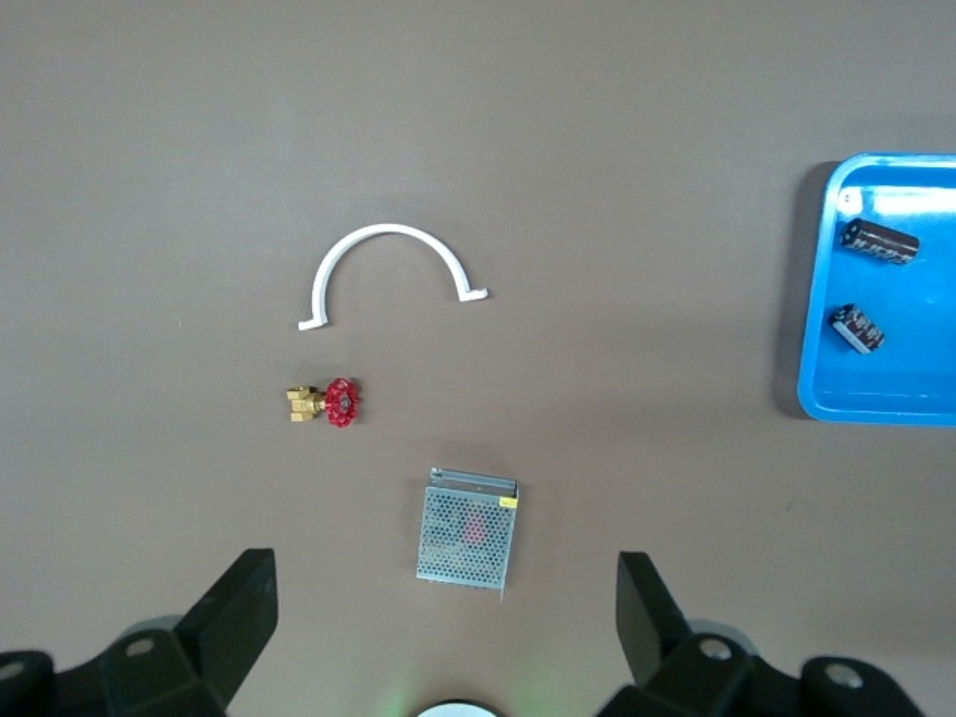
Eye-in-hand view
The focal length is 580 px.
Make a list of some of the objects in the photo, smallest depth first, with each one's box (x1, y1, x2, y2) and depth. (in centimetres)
- black cylindrical capacitor: [841, 218, 920, 264]; 55.7 cm
- black cylindrical capacitor: [829, 305, 884, 354]; 56.8 cm
- white curved handle: [299, 224, 488, 330]; 59.5 cm
- brass valve red handle: [287, 378, 360, 427]; 60.4 cm
- blue plastic tray: [798, 154, 956, 427]; 60.7 cm
- metal power supply: [417, 468, 518, 592]; 62.9 cm

